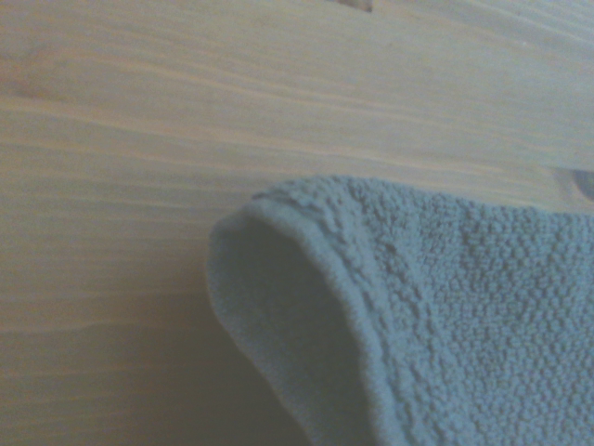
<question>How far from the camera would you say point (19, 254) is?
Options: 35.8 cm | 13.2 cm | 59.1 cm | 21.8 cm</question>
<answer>13.2 cm</answer>
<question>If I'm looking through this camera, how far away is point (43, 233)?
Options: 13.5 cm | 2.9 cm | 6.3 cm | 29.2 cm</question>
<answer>13.5 cm</answer>
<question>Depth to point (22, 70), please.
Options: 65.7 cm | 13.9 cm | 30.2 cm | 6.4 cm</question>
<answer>13.9 cm</answer>
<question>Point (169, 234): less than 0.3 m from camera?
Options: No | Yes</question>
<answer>Yes</answer>
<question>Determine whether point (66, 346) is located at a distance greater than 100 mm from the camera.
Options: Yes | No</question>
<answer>Yes</answer>
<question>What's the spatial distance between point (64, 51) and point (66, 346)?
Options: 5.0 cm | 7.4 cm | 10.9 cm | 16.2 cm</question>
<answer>7.4 cm</answer>
